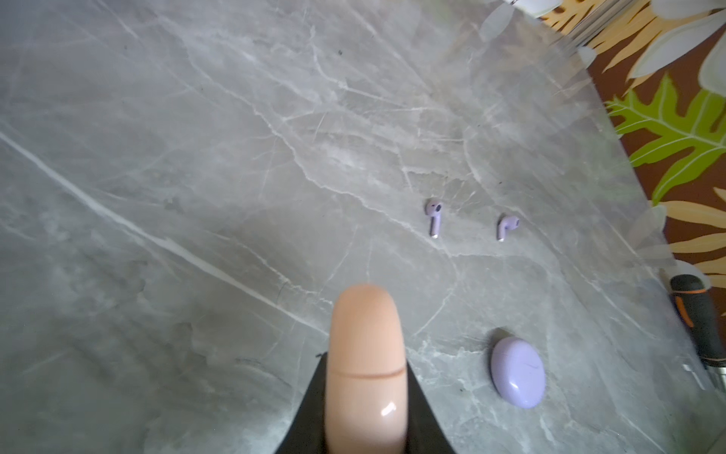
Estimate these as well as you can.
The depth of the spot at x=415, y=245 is 22.5 centimetres.
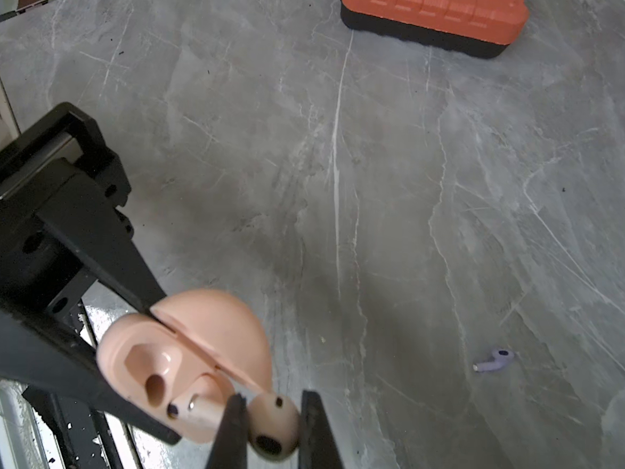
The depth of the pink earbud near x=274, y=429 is 9.1 centimetres.
